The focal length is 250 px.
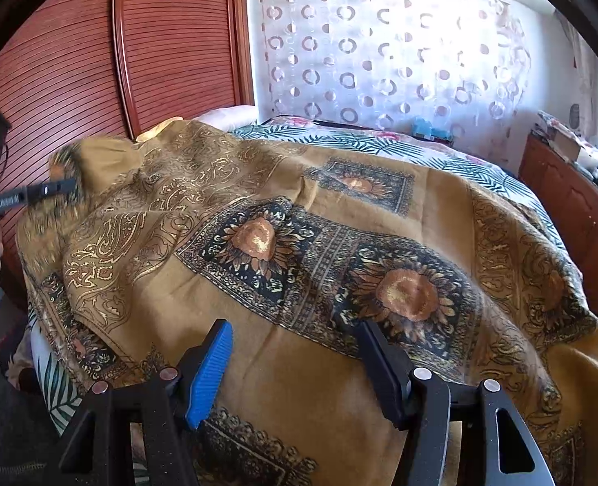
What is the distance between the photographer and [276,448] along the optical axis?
0.248 feet

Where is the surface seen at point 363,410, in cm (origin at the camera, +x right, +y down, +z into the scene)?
(2.7, 6.9, 8.6)

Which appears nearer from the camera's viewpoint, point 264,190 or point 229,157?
point 264,190

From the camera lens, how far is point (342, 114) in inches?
75.03

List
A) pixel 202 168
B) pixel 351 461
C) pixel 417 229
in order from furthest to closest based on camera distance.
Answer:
1. pixel 202 168
2. pixel 417 229
3. pixel 351 461

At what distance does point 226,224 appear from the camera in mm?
175

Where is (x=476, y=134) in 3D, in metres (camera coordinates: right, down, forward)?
(1.398, -0.878, 1.485)

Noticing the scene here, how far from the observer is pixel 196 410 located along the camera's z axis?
58 millimetres

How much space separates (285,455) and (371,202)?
18.6cm

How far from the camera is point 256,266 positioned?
5.82 inches

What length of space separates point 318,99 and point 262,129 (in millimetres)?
1825

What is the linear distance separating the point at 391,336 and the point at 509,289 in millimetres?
98

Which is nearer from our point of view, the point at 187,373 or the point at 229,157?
the point at 187,373

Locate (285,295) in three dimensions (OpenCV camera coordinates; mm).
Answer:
(-7, 28, 134)

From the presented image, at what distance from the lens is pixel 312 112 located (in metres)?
1.999

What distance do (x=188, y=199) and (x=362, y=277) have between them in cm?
16.4

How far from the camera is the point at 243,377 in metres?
0.100

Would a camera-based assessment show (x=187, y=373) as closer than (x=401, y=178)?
Yes

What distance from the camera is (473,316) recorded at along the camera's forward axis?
0.111m

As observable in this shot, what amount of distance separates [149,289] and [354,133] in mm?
372

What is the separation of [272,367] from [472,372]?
100mm

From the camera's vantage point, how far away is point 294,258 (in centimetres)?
15.1

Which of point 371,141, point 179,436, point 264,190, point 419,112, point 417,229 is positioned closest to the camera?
point 179,436
